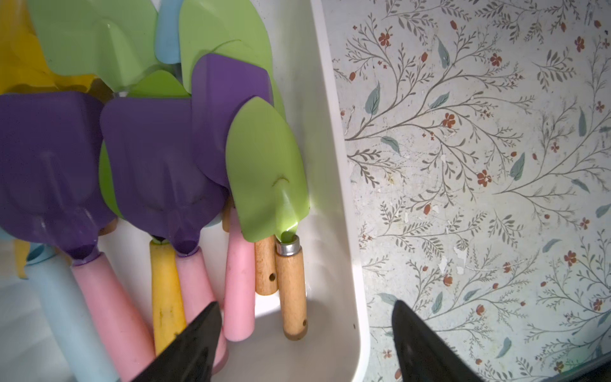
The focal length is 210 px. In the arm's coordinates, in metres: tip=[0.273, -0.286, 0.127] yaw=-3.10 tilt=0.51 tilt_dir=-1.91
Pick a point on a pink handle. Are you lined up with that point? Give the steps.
Pink handle: at (119, 324)
Spot straight below the gripper: (286, 261)
Offset right in the image: about -0.116 m
Offset up in the image: about -0.034 m
Image right, in the arm's axes = (cos(yaw), sin(yaw)) = (cos(-3.10), sin(-3.10)) = (-0.999, -0.042)
Image up, in the arm's axes = (-sin(yaw), cos(yaw)) = (0.042, -0.999)
Move = offset right * image right + offset up * image up = -0.116 * (-0.999, -0.042) + (-0.034) * (0.042, -0.999) = (0.114, 0.039) m
New position = tip + move = (0.273, -0.286) + (0.114, 0.039) = (0.387, -0.247) m
Length of the move = sqrt(0.114^2 + 0.039^2) = 0.120 m
Lined up (within 0.02 m)? 0.120 >= 0.02, so no
